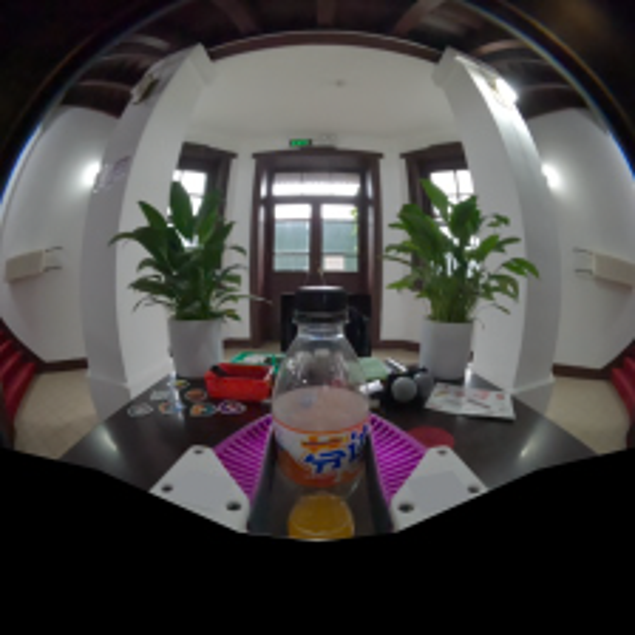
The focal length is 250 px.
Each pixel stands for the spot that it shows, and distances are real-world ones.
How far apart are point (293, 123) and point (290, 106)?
442 mm

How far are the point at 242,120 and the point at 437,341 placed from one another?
3699 millimetres

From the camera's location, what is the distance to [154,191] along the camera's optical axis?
113.1 cm

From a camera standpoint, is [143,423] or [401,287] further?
[401,287]

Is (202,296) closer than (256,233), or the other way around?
(202,296)

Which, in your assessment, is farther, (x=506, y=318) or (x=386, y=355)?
(x=386, y=355)

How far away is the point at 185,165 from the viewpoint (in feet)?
9.330

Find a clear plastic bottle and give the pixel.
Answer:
(321, 406)

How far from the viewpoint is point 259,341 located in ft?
12.080

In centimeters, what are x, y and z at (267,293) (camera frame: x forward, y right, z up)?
(383.4, -80.6, 35.7)

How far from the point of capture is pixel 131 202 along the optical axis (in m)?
0.951

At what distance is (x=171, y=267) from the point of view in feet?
1.755

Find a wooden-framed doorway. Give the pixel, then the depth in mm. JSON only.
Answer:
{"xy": [316, 250], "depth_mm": 3695}

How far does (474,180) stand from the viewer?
3.972ft

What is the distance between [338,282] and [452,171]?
2.456 m

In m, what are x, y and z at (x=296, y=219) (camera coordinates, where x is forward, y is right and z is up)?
(3.664, -0.359, 1.507)

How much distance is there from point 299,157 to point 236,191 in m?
1.078

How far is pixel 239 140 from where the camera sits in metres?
3.117

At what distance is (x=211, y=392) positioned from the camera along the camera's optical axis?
19.22 inches
